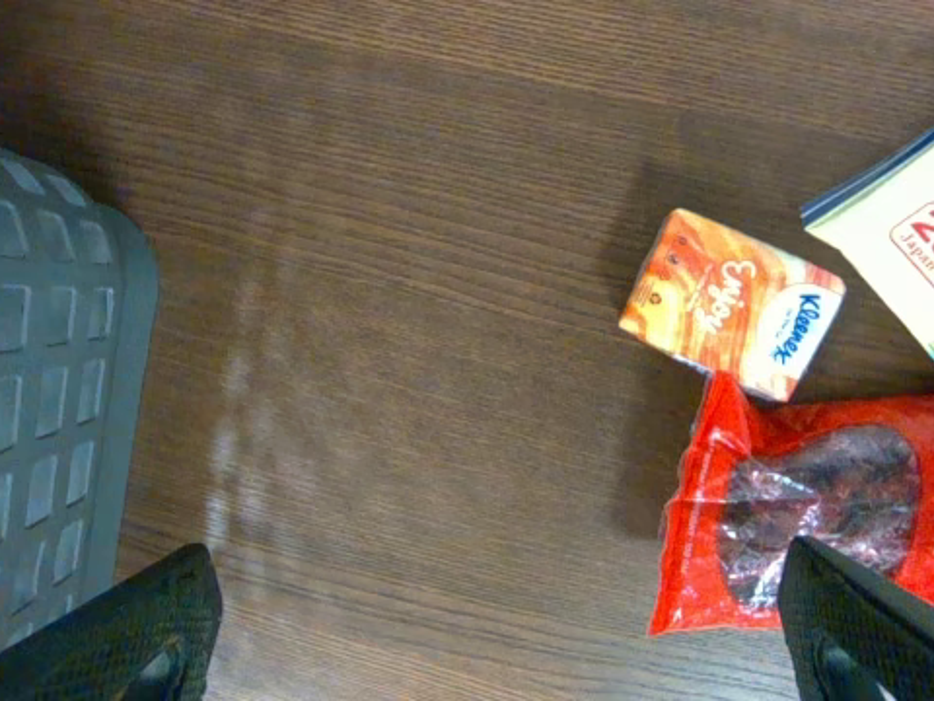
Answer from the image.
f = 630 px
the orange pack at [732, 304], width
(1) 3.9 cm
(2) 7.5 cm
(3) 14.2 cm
2
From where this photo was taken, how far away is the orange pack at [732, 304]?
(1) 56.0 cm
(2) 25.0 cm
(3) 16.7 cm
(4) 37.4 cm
2
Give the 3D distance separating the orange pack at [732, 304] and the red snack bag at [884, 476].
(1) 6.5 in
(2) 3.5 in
2
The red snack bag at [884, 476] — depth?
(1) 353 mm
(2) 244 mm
2
